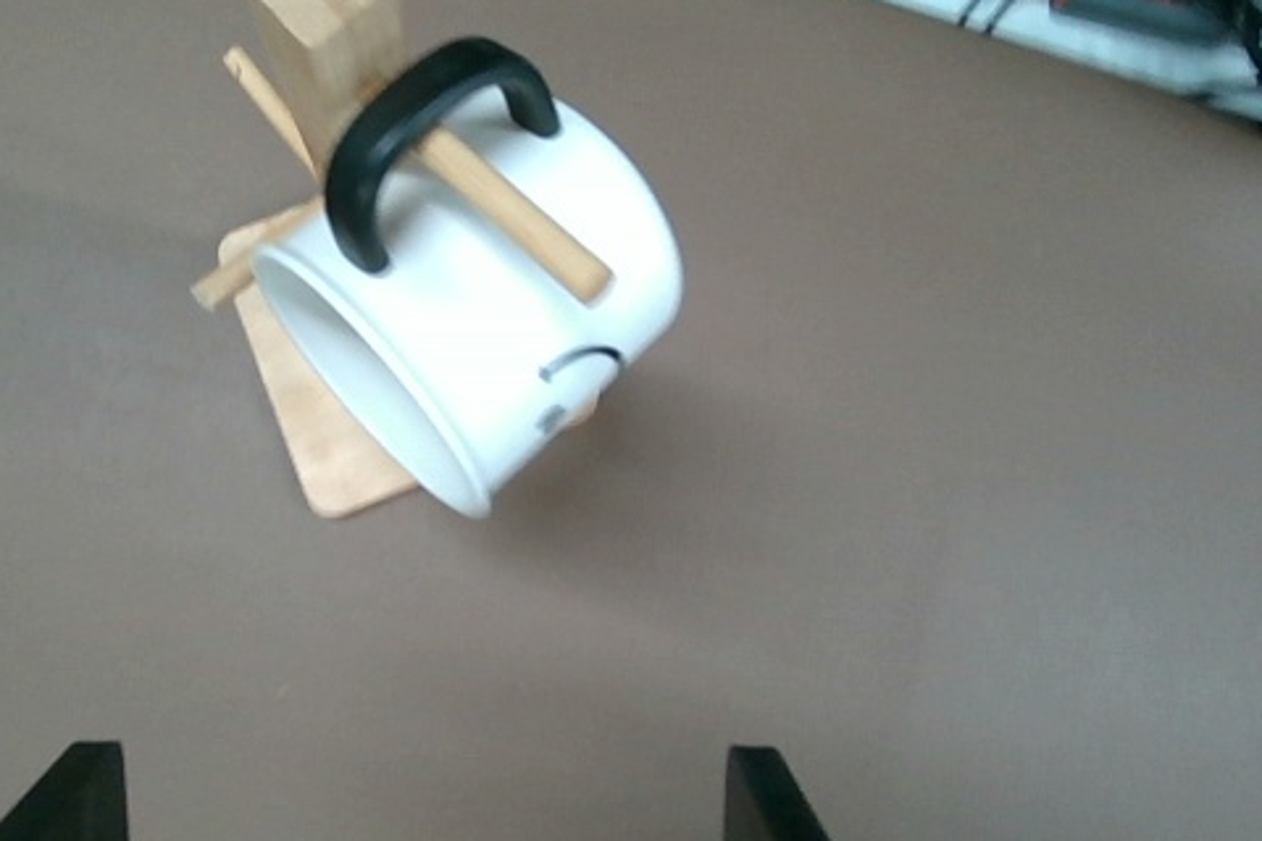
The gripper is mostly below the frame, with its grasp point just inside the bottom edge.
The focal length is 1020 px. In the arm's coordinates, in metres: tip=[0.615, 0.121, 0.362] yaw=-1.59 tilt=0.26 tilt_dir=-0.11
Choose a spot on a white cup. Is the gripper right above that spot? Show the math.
White cup: pixel (461, 353)
Going straight down, the gripper lands at: (457, 654)
Gap right in the picture ≈ 0.006 m
Gap up in the picture ≈ 0.090 m
Picture right, in the arm's axes = (cos(yaw), sin(yaw)) = (cos(-1.59), sin(-1.59)) = (-0.019, -1.000)
Picture up, in the arm's axes = (-sin(yaw), cos(yaw)) = (1.000, -0.019)
Move = gap right * picture right + gap up * picture up = 0.006 * (-0.019, -1.000) + 0.090 * (1.000, -0.019) = (0.090, -0.008) m
Target = tip + move = (0.615, 0.121) + (0.090, -0.008) = (0.705, 0.113) m
Distance to move = sqrt(0.090^2 + (-0.008)^2) = 0.090 m
Lined up (within 0.02 m)? 0.090 >= 0.02, so no
